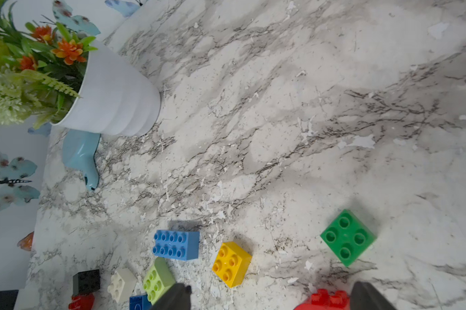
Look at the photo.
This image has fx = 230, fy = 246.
Which way should the white square lego brick near 123,280 slide to get closer to the centre of the photo, left or right?
Options: right | left
=> right
As seen from the camera, a string stretched from the white square lego brick near 123,280 to the gripper would run in which direction, left or right?
Options: left | right
=> right
